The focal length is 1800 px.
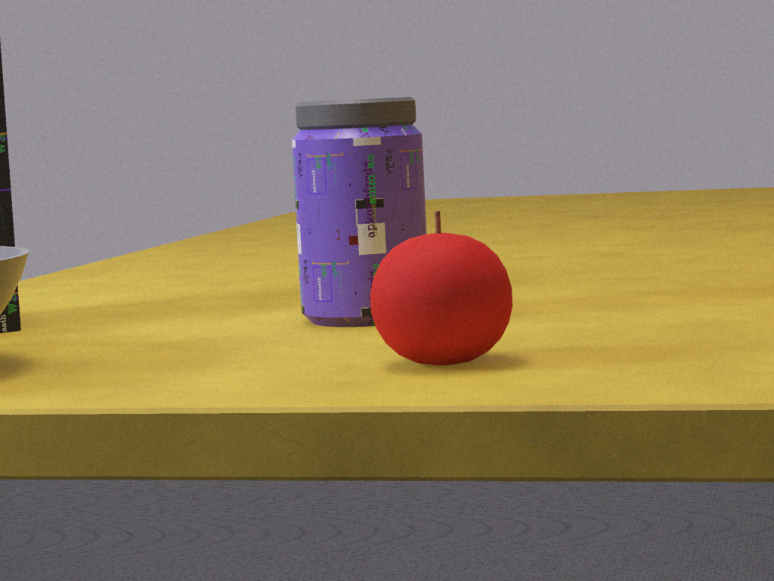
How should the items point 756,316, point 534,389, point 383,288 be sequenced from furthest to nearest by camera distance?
point 756,316
point 383,288
point 534,389

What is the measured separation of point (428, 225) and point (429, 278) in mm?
906

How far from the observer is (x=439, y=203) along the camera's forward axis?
2019mm

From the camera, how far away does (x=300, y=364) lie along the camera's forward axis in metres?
0.838

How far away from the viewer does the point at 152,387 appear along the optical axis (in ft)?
2.591

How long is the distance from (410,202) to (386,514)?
328.5 centimetres

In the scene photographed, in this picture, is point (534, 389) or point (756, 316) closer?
point (534, 389)

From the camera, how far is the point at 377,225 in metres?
0.953

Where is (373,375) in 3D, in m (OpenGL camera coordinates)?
(-0.006, -0.037, -0.793)

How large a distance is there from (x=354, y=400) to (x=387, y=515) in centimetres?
348.7

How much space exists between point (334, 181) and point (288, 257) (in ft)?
1.540

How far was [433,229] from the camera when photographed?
1637 mm

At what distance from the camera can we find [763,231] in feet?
4.738

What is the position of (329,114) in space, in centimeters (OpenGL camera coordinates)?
(-3.1, 9.3, -95.2)

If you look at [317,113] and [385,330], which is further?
[317,113]

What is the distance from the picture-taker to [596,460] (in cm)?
69.3

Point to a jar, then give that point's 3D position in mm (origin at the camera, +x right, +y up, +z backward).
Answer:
[354, 200], at (-17, 48, -951)

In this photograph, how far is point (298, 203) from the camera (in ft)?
3.193
